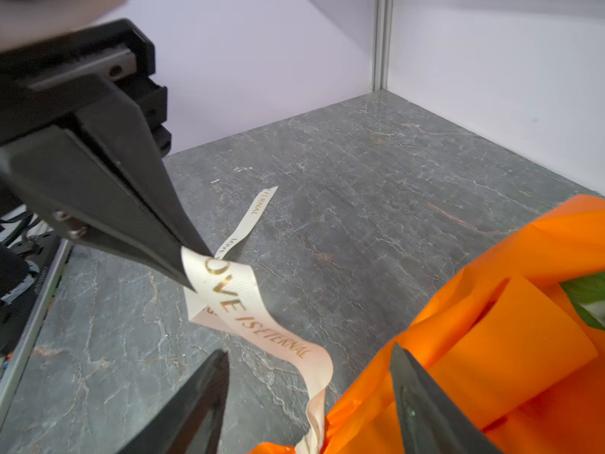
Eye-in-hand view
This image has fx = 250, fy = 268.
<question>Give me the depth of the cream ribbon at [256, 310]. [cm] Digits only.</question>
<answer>10.4</answer>
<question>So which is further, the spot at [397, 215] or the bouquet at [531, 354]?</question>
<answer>spot at [397, 215]</answer>
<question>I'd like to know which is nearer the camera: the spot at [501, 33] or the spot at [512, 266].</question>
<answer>spot at [512, 266]</answer>
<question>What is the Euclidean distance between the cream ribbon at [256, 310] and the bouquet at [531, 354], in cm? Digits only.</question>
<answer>13.3</answer>
